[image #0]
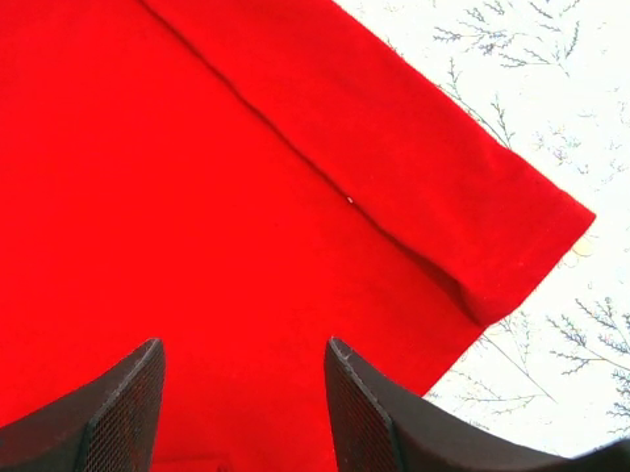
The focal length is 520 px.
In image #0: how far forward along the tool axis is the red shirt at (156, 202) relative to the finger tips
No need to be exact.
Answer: roughly 138mm
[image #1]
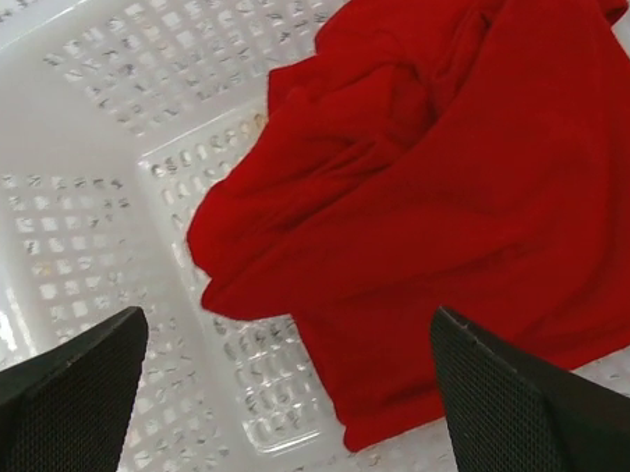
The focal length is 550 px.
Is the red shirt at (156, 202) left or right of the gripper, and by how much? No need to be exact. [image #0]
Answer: 50mm left
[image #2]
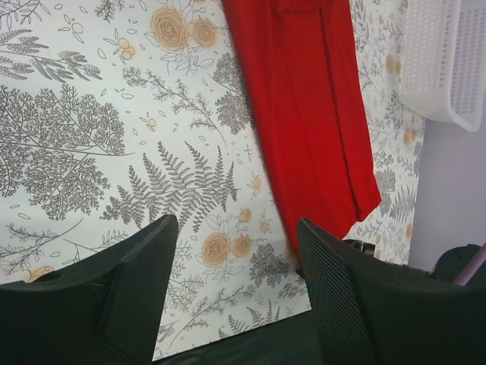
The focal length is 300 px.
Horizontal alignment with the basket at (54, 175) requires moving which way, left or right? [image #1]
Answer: left
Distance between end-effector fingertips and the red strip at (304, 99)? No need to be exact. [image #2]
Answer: roughly 322mm
